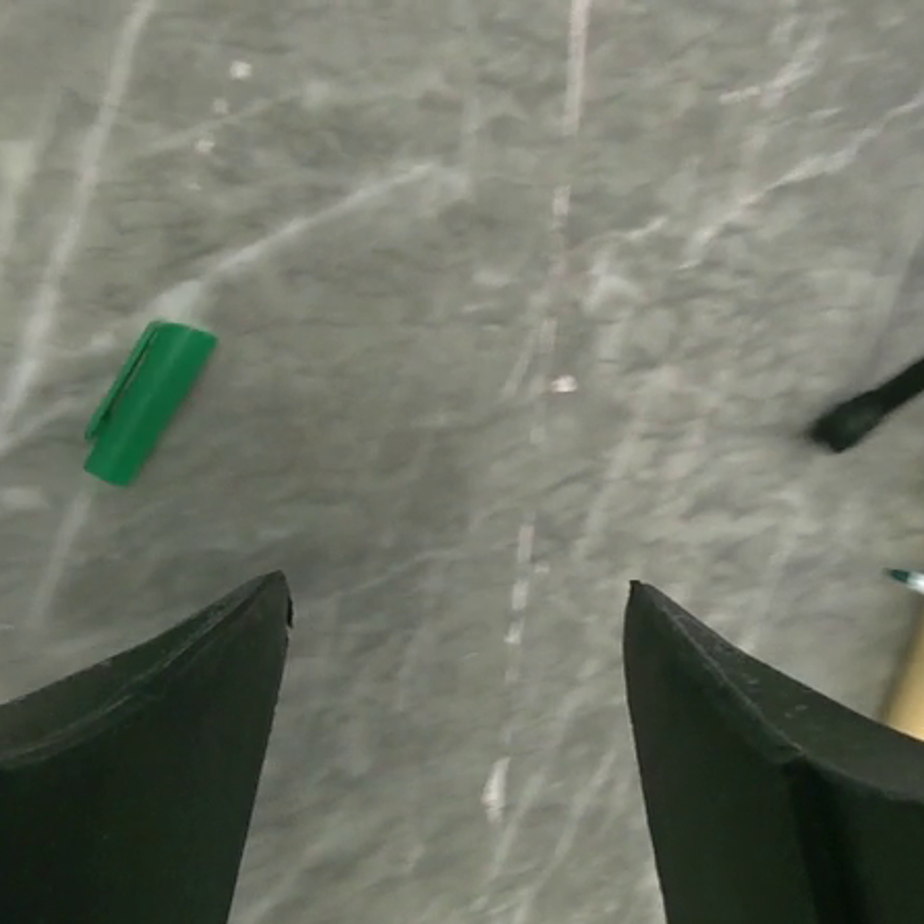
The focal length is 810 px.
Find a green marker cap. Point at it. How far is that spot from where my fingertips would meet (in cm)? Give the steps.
Where the fingertips would meet: pixel (453, 598), depth ≈ 14.9 cm
Green marker cap: pixel (168, 357), depth ≈ 19.3 cm
Forward = object depth − fingertip depth = 19.3 − 14.9 = 4.4 cm
Right of the fingertips ≈ -7.0 cm
Down from the fingertips ≈ -5.2 cm
Distance = √(forward² + right² + down²) = √(4.4² + (-7.0)² + (-5.2)²) = 9.8 cm
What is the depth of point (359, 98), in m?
0.21
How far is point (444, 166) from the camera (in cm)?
22.8
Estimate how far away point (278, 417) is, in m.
0.21
